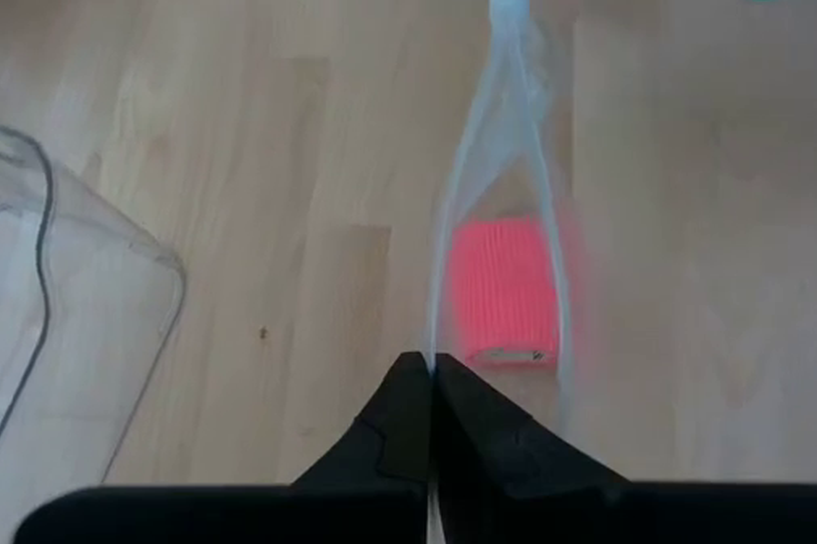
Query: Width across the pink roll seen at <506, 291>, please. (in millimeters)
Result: approx. 49 mm
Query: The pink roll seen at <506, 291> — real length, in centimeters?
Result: approx. 7.1 cm
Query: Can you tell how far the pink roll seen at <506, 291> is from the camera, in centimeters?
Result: approx. 23.9 cm
